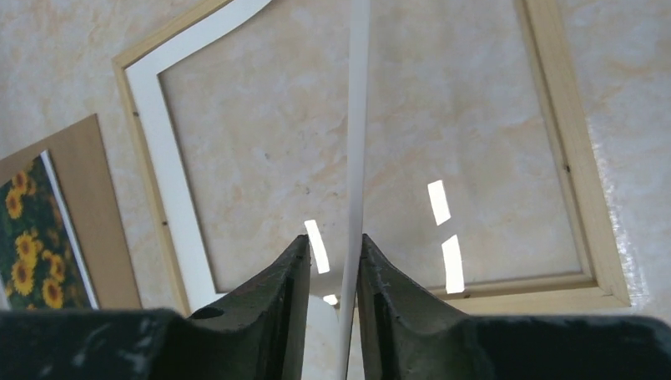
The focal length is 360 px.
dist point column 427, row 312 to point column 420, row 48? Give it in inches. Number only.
10.1
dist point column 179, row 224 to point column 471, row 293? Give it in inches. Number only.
12.9
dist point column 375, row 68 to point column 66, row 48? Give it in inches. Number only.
17.7
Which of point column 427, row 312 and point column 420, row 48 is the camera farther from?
point column 420, row 48
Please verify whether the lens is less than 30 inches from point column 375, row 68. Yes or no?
Yes
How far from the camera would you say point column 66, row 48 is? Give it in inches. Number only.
19.3
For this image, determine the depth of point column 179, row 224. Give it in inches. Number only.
16.7
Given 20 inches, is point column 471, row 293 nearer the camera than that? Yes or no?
Yes
